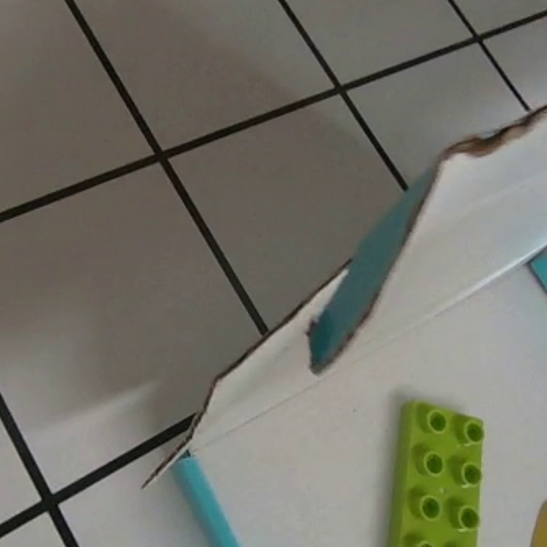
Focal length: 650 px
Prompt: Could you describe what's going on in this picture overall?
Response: The view looks down at a tiled floor with dark lines between pale tiles, next to the torn, rough edge of what looks like a white cardboard box. A toy building block with studs lies on the white surface, and parts of a few other coloured things show near the edges.

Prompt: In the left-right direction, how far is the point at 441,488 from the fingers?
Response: 3.3 inches right

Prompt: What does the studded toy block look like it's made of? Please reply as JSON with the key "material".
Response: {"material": "plastic"}

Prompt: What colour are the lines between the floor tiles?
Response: Black or very dark

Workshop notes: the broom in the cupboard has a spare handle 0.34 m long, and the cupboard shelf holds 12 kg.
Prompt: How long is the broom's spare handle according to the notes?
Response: 0.34 m

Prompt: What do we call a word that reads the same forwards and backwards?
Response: A word that reads the same in both directions is called a palindrome.

